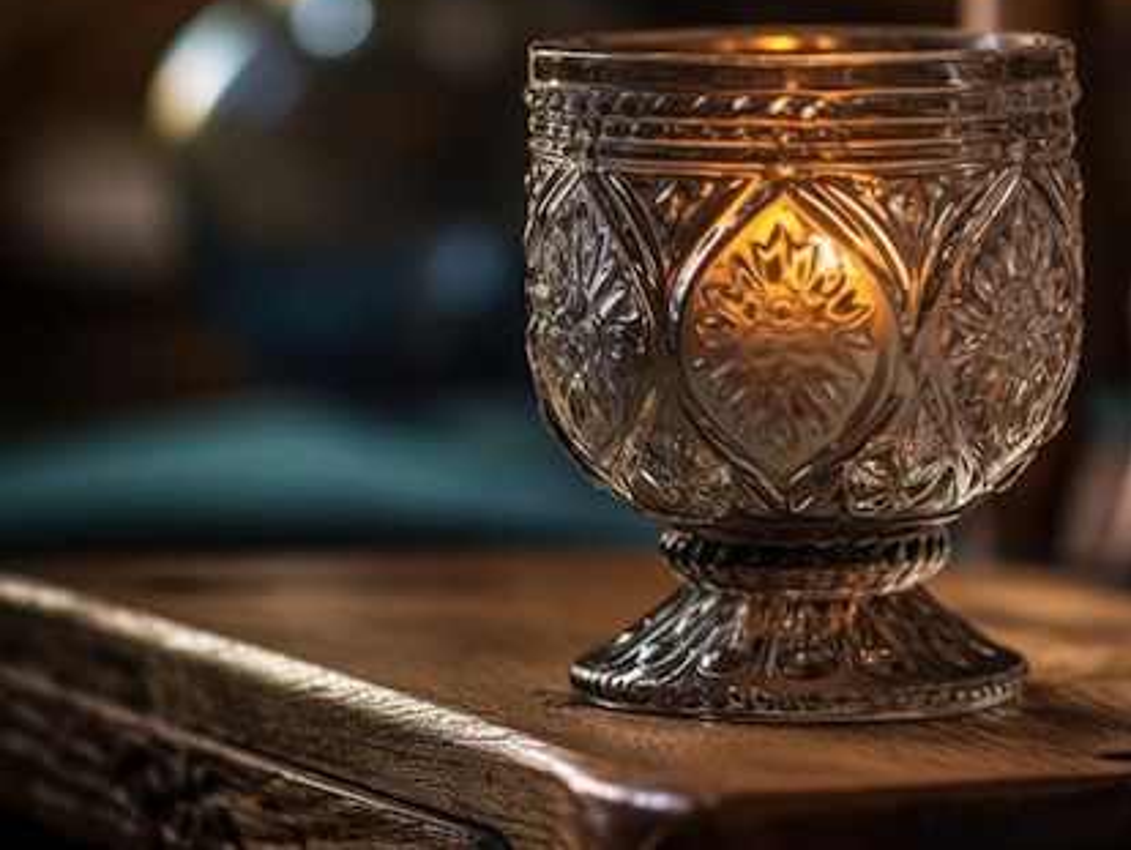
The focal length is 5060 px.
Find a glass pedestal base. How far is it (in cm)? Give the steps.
Position in the image: (801, 638)
Edges: (572, 670), (1014, 654)
Span in pixels = √((1014 − 572)² + (670 − 654)²) = 442 px
Real span ≈ 7.1 cm
Distance = focal length × real span ÷ span in pixels = 5060 × 7.1 ÷ 442 = 81.3 cm
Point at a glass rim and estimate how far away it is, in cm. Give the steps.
Position in the image: (796, 47)
Edges: (528, 47), (1069, 42)
Span in pixels = √((1069 − 528)² + (47 − 42)²) = 541 px
Real span ≈ 9.3 cm
Distance = focal length × real span ÷ span in pixels = 5060 × 9.3 ÷ 541 = 87.0 cm
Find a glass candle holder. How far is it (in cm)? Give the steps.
Position in the image: (804, 340)
Edges: (799, 717), (804, 28)
Span in pixels = √((804 − 799)² + (717 − 28)²) = 689 px
Real span ≈ 10.9 cm
Distance = focal length × real span ÷ span in pixels = 5060 × 10.9 ÷ 689 = 80.0 cm
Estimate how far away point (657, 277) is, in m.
0.798
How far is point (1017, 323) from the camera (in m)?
0.809
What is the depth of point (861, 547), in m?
0.815
